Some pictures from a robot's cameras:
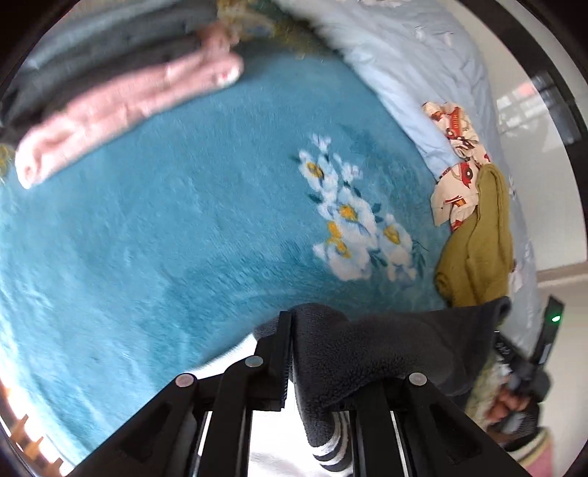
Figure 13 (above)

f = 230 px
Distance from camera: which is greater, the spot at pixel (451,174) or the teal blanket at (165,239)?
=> spot at pixel (451,174)
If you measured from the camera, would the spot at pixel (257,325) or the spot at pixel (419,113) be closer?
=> spot at pixel (257,325)
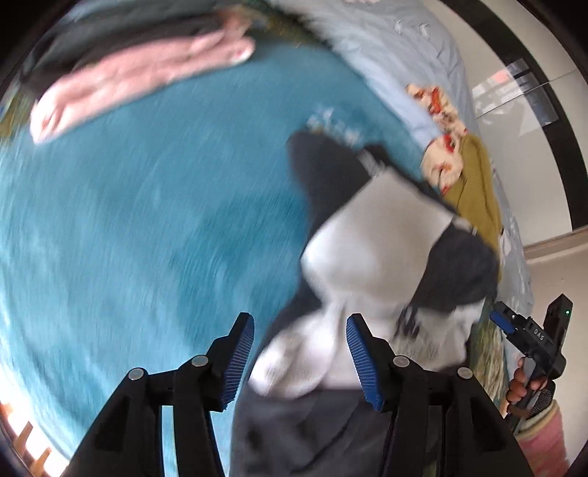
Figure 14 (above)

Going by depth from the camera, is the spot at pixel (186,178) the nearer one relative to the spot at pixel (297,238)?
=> Yes
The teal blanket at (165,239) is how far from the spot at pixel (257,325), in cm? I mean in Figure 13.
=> 11.7
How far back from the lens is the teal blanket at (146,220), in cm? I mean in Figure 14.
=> 16.2
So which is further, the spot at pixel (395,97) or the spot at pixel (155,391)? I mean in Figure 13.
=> spot at pixel (395,97)
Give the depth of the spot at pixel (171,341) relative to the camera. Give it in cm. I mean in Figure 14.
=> 14.8
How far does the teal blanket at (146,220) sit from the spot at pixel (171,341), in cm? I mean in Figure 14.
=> 10.3
